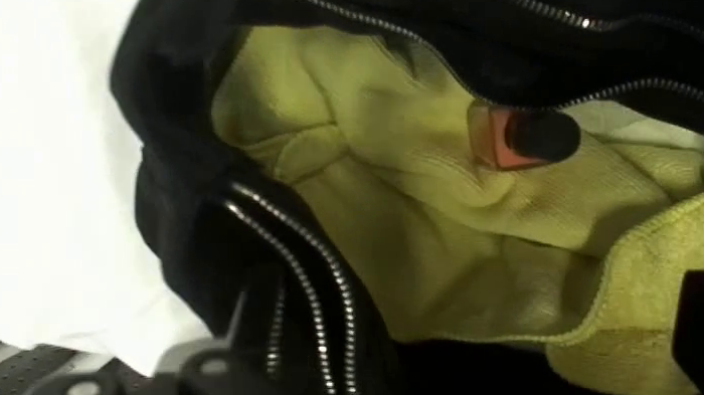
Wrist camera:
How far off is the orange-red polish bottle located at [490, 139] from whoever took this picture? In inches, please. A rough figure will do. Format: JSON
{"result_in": 12}
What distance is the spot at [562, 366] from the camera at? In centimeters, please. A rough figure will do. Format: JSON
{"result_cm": 29}
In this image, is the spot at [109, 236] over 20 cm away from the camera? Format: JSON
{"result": true}
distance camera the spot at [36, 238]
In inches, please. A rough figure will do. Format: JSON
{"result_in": 16}
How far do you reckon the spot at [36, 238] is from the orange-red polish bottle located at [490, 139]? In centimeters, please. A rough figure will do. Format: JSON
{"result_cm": 25}
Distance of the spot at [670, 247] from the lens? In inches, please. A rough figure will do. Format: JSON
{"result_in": 11}
